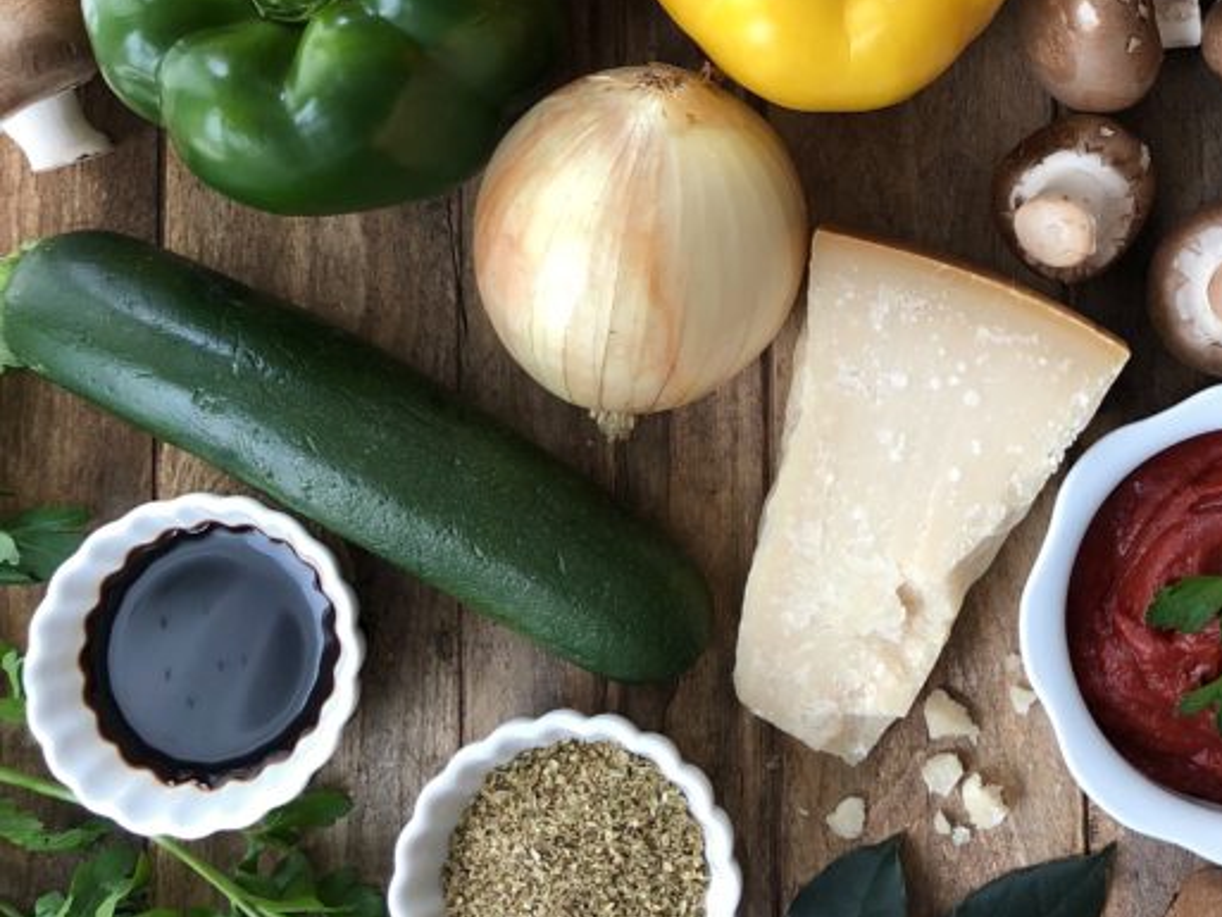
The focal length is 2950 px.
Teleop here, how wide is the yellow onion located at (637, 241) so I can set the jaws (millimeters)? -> The width across the yellow onion located at (637, 241) works out to 70 mm.
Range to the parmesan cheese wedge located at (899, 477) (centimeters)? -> The parmesan cheese wedge located at (899, 477) lies at roughly 61.8 cm from the camera.
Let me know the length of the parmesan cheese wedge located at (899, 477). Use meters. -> From one end to the other, the parmesan cheese wedge located at (899, 477) is roughly 0.104 m.
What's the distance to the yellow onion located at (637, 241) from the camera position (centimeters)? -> Looking through the camera, the yellow onion located at (637, 241) is about 58.7 cm away.
